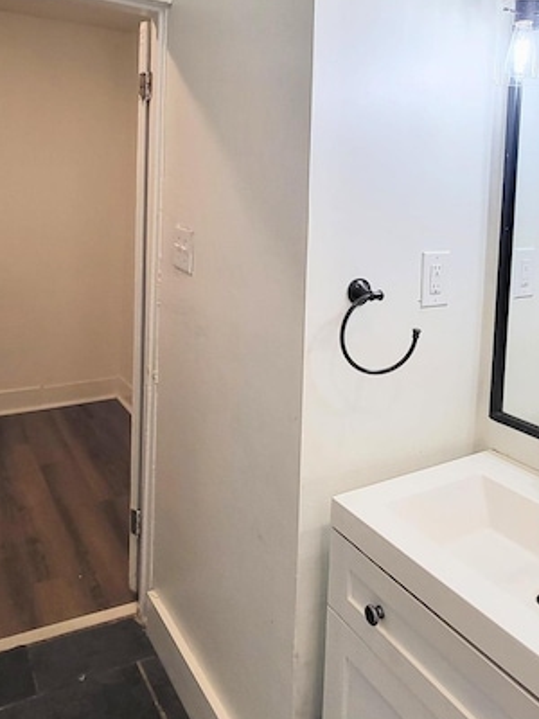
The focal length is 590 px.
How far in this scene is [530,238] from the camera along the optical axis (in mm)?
1380

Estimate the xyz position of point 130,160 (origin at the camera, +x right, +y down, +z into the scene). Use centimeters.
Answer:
(-94, -136, 376)

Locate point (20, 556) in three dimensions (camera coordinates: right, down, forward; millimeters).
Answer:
(-982, 721, 2594)

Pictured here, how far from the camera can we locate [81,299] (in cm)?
392

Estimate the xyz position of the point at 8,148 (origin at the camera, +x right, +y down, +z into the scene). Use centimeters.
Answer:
(-159, -130, 339)

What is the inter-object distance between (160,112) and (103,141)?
204cm

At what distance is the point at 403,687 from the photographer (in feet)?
3.89

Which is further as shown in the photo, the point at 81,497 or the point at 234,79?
the point at 81,497

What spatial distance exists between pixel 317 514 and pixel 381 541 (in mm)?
205

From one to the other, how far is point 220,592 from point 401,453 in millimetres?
652

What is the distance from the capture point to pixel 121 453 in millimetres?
3442

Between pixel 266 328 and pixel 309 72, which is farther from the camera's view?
pixel 266 328

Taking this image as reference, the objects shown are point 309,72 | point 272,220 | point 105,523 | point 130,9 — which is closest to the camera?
point 309,72

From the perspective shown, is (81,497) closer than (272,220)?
No

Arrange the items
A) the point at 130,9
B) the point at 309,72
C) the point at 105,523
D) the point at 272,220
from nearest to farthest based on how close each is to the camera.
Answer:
the point at 309,72 < the point at 272,220 < the point at 130,9 < the point at 105,523

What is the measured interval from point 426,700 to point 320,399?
519 mm

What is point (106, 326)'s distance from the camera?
4.06 m

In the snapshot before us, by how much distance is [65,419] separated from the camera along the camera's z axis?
151 inches

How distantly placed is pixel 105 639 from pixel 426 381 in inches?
58.0

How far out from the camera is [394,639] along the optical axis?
1192mm

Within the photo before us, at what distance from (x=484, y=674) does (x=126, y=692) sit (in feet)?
4.48

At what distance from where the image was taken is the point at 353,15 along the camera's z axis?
1.08 meters

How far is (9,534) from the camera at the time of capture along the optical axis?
2.72 m
